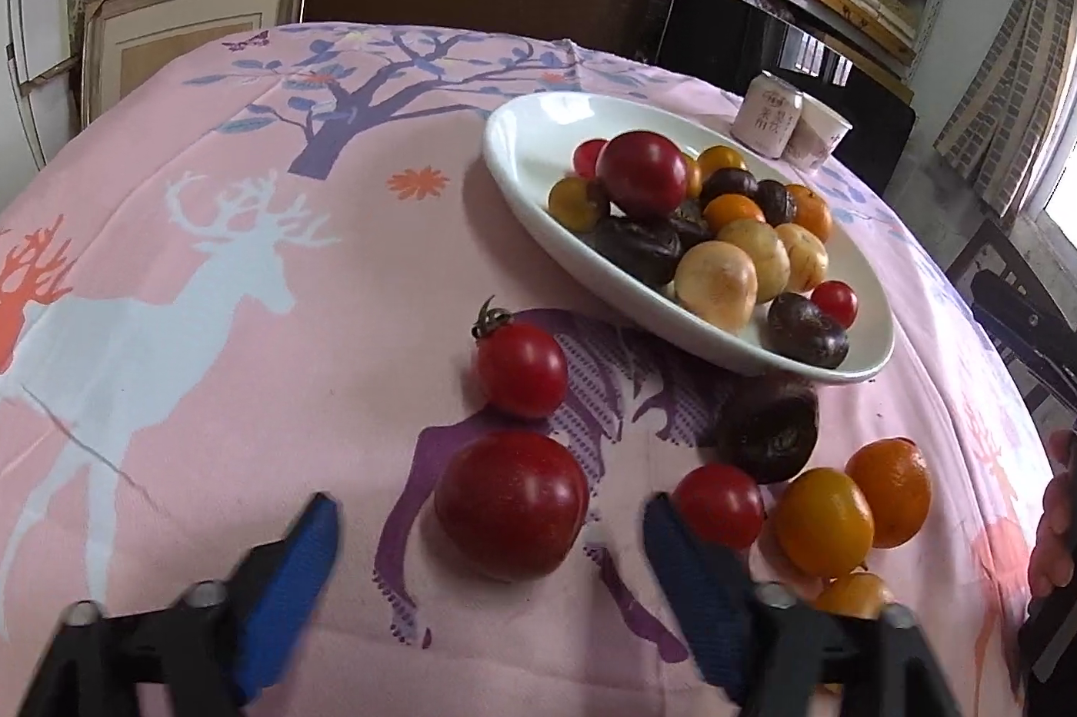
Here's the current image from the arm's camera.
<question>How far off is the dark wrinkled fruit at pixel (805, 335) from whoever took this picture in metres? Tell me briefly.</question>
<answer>The depth is 0.172 metres.</answer>
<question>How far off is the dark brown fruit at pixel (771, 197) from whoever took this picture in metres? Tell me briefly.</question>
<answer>The depth is 0.232 metres.</answer>
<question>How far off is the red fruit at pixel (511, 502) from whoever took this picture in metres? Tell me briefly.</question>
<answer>The depth is 0.103 metres.</answer>
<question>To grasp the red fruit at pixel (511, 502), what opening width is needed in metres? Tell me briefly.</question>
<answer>0.035 metres wide.</answer>
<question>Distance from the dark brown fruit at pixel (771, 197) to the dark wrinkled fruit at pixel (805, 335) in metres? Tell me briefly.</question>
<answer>Approximately 0.112 metres.</answer>
